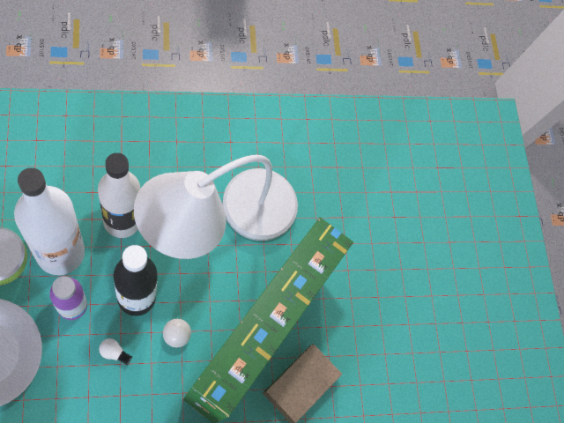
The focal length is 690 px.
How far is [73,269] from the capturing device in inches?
41.41

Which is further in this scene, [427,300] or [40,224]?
[427,300]

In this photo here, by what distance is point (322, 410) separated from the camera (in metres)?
1.060

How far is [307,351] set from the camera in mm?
1051

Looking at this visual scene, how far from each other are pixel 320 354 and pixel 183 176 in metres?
0.365

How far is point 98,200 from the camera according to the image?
1.104 metres

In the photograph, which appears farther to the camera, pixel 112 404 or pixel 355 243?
pixel 355 243

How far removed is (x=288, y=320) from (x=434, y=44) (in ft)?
5.586

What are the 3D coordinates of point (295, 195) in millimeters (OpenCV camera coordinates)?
(23, -27, 1157)

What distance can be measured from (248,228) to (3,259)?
0.380 m

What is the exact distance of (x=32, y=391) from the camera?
988mm

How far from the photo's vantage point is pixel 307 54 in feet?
7.385

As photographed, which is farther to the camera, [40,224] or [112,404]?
[112,404]

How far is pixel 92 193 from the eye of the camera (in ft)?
3.627

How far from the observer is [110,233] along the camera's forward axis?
108.1cm

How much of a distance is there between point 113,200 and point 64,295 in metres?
0.146

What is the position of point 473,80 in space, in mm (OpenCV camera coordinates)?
(639, -437, 2337)
